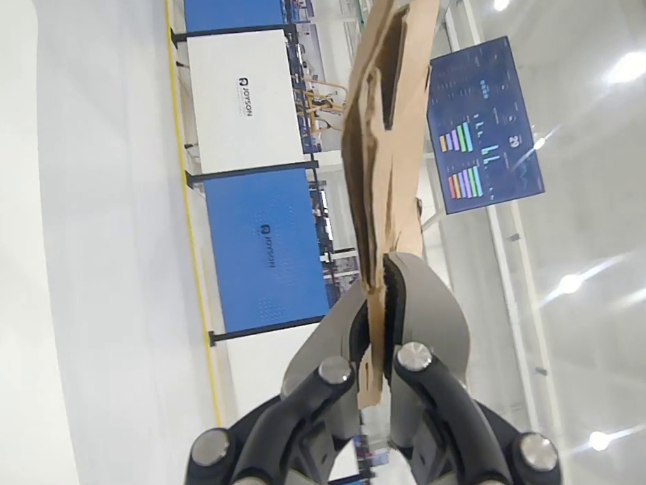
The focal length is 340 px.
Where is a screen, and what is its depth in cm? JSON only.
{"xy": [485, 126], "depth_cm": 378.5}
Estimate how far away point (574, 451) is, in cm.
426.4
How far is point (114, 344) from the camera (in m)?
1.705
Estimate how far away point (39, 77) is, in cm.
138.8
